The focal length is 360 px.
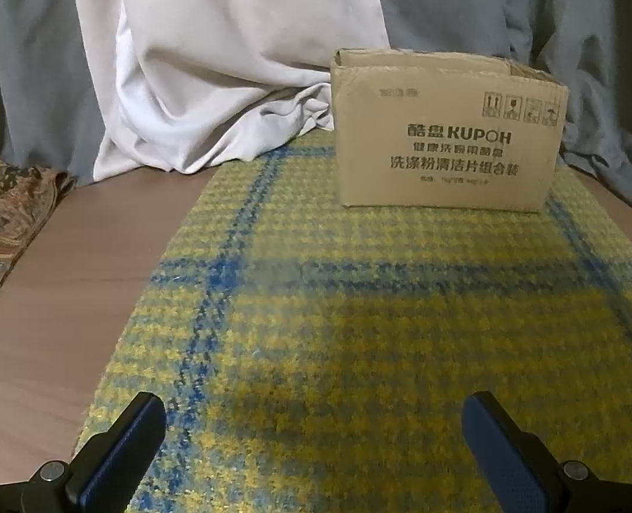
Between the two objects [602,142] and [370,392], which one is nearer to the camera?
[370,392]

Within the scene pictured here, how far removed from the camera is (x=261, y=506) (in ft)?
0.53

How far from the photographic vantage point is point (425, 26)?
1.506 feet

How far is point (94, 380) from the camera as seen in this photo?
0.24 meters

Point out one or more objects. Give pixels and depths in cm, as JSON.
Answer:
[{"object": "cardboard box", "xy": [447, 128], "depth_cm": 31.3}, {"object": "round table", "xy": [82, 269], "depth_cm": 36.5}, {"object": "yellow-and-blue plaid blanket", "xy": [377, 340], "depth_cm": 24.7}]

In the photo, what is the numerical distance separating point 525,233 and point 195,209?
373mm

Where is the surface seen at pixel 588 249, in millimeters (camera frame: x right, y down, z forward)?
(286, -15, 302)

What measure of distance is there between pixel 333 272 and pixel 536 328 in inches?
6.86

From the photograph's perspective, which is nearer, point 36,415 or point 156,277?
point 36,415

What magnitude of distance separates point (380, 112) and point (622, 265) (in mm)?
294

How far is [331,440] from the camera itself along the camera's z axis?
0.19m

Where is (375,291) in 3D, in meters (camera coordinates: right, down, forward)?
(0.047, 0.028, 0.285)

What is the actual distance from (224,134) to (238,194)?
0.14m

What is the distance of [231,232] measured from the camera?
0.37 m

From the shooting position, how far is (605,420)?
0.17 m

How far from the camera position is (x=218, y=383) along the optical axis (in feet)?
0.75

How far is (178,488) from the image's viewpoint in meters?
0.17
